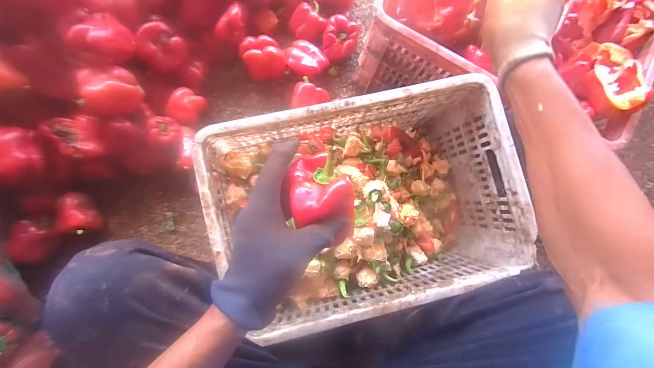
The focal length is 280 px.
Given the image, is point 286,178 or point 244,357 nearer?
point 286,178

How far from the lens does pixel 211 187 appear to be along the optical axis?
46.6 cm

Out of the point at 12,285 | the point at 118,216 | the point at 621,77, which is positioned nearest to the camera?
the point at 621,77

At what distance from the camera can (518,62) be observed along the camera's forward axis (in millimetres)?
303

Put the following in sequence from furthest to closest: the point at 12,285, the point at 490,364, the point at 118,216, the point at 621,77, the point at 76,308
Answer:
the point at 118,216 → the point at 12,285 → the point at 621,77 → the point at 490,364 → the point at 76,308

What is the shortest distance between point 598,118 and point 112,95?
35.94 inches

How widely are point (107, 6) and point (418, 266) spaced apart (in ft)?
2.697

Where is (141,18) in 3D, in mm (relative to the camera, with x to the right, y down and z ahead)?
(-391, -349, 597)

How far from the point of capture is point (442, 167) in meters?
0.635

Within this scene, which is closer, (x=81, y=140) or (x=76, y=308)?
(x=76, y=308)

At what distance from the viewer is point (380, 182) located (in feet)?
1.624

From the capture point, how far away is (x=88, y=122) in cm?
58.7

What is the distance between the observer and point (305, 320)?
1.488 ft

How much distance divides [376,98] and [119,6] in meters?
0.560

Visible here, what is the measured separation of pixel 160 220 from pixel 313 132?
1.561ft

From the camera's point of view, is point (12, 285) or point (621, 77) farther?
point (12, 285)

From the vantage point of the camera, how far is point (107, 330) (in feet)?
0.973

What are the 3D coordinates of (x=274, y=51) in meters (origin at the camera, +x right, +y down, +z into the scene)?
(-0.121, -0.308, 0.655)

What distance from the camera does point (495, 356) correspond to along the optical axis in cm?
37.4

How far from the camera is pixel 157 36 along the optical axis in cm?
61.1

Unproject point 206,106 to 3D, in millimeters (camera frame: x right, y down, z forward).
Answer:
(-306, -197, 715)

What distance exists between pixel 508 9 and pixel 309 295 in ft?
1.679

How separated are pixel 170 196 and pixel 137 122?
193mm
